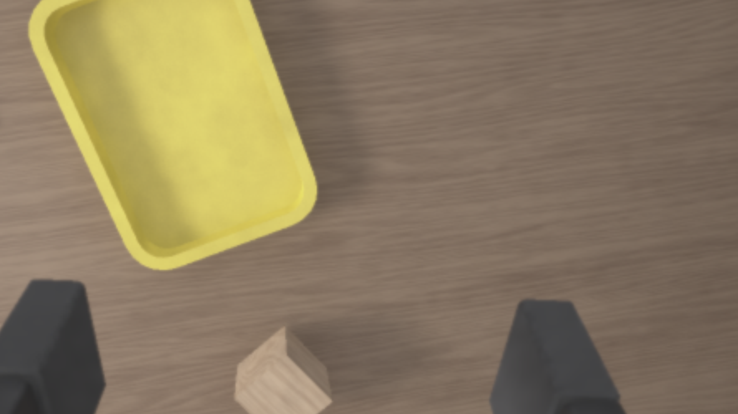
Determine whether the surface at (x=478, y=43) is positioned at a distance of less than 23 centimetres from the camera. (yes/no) no
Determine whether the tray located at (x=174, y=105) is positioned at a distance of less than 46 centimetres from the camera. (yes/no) yes
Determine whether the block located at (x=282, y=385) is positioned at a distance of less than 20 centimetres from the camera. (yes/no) no
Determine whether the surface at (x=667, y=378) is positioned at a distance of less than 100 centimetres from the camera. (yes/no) yes
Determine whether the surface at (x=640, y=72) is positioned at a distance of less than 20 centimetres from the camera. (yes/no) no
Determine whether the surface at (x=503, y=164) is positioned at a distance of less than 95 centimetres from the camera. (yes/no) yes
